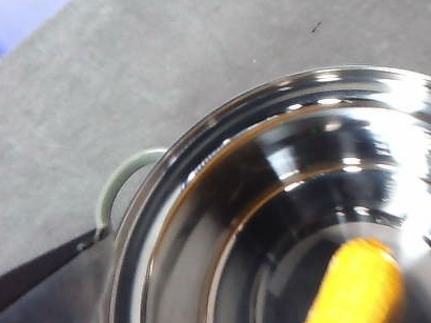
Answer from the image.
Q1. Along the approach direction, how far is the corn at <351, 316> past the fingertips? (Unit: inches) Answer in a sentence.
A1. The along-axis distance from the fingertips to the corn at <351, 316> works out to 3.3 inches.

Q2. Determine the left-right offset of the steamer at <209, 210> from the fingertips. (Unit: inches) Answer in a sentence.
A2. Measured left/right from the fingertips, the steamer at <209, 210> sits 1.7 inches left.

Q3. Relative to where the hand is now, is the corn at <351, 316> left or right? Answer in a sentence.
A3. Aligning the TCP with the corn at <351, 316> requires a shift to the right.

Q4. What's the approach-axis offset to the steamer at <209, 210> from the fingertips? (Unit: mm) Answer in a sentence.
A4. Counting only the direction the gripper points, the steamer at <209, 210> is ahead of the jaw tips by 148 millimetres.

